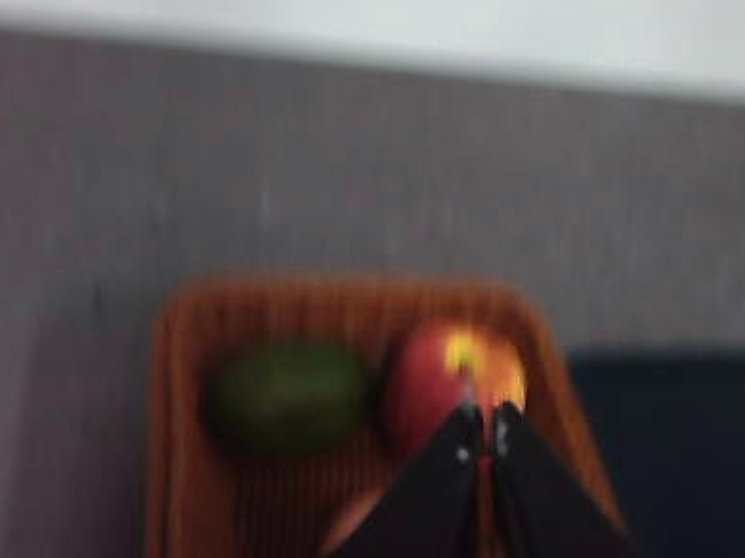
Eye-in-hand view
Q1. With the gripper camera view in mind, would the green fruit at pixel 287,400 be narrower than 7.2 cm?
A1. Yep

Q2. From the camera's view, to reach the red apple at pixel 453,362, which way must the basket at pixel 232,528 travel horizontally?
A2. right

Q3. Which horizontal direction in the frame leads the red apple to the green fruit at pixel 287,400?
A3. left

